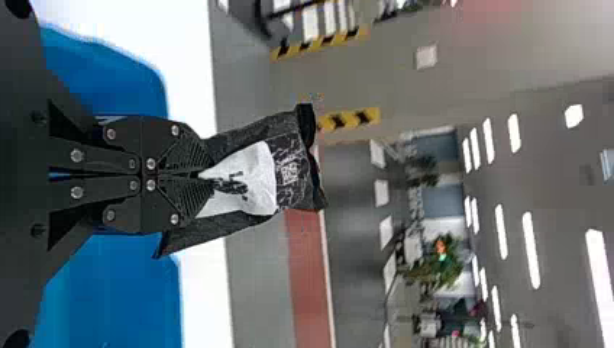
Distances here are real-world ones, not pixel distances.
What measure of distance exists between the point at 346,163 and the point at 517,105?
2642 millimetres

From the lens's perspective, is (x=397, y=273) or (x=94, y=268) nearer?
(x=94, y=268)

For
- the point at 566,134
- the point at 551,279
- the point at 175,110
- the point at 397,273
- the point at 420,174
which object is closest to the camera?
the point at 175,110

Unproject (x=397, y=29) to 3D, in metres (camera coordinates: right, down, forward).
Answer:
(0.598, -0.999, 2.189)

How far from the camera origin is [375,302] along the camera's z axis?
5393mm

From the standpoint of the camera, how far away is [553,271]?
4.531m

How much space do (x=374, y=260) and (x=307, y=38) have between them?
3924 mm

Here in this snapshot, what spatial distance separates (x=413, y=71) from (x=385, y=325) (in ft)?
17.285

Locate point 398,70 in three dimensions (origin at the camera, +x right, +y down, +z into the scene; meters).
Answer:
(0.600, -0.706, 2.164)

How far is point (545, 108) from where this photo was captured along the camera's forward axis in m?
2.349

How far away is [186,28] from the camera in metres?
0.494

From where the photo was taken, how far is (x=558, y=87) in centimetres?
188.2

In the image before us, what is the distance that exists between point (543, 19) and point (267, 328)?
256.3cm

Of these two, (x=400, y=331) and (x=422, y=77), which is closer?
(x=422, y=77)

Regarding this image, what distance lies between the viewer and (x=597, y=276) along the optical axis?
10.801 ft

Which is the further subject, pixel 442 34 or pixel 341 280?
pixel 341 280

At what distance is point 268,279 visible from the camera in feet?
6.956

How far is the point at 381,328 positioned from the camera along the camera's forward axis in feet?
18.141

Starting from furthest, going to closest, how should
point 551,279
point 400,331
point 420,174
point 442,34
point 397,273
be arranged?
1. point 420,174
2. point 397,273
3. point 400,331
4. point 551,279
5. point 442,34

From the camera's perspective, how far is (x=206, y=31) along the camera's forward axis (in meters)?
0.542

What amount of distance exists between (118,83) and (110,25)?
110mm

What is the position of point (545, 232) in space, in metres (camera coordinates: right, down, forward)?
(3.537, 0.912, 4.726)

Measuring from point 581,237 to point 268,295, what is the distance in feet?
12.176
